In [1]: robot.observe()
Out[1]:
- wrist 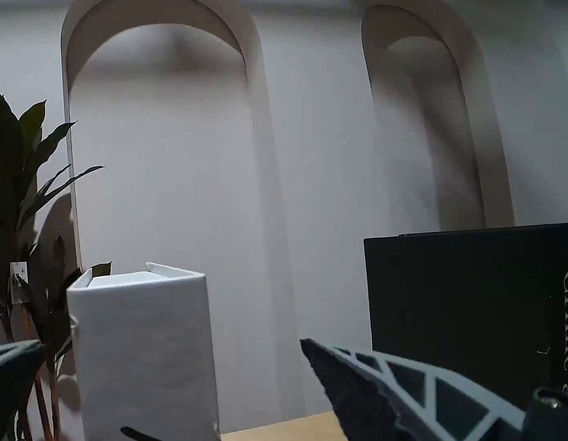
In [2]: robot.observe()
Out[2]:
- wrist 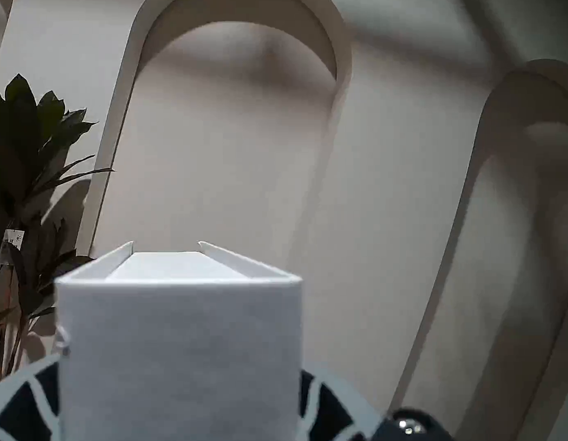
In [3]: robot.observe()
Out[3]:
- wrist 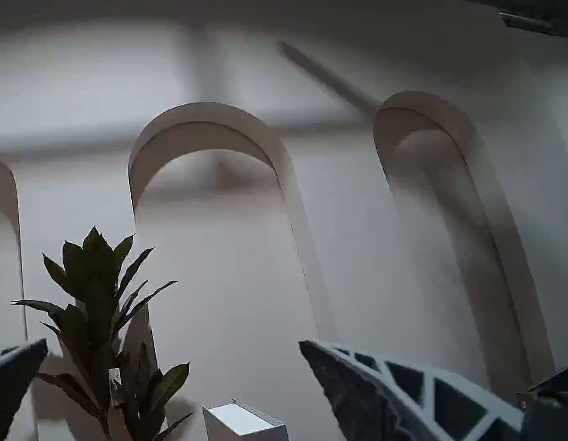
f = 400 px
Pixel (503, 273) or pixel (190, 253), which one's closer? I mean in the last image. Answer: Pixel (190, 253).
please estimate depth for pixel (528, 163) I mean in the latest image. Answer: 2.60 meters.
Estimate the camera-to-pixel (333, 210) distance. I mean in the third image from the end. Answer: 1.69 meters.
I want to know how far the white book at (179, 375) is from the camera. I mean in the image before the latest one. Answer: 0.08 meters.
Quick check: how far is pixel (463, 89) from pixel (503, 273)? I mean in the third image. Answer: 1.13 meters.
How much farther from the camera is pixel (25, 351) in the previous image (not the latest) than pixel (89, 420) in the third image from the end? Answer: 1.22 meters.
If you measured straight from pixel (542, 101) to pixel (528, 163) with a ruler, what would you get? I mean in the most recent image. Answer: 0.66 meters.
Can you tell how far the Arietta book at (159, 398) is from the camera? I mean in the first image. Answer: 0.10 meters.
